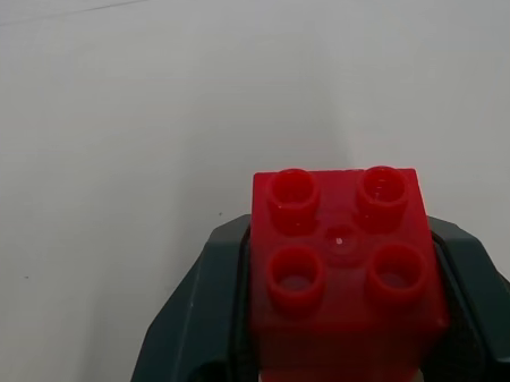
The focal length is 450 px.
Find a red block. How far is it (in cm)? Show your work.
Pixel: (350, 311)
Opposite edges: (250, 281), (437, 276)
Apparent size = √((437 - 250)² + (281 - 276)²) = 187 px
Real size ≈ 2.9 cm
Depth = focal length × real size / apparent size = 450 × 2.9 / 187 = 7.0 cm
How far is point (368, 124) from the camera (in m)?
0.14
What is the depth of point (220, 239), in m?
0.08
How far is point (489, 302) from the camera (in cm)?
6.2
